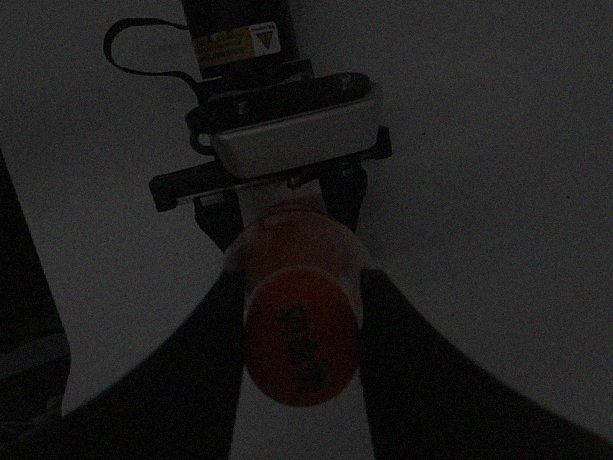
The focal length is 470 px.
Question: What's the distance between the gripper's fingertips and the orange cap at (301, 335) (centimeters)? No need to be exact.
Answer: ~2 cm

